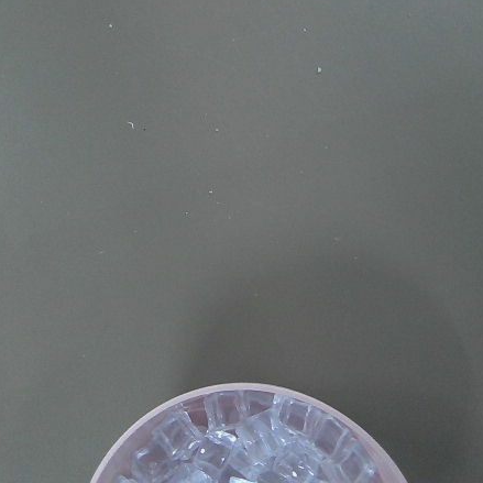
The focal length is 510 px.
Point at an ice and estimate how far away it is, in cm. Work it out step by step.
Position in the image: (177, 434)
Edges: (164, 449), (193, 424)
Span in the image = sqrt((193 - 164)^2 + (449 - 424)^2) = 38 px
Real span ≈ 2.4 cm
Depth = focal length * real span / span in the image = 510 * 2.4 / 38 = 32.2 cm
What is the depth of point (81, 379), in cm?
39.1
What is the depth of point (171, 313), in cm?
39.0
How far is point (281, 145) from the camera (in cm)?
39.4
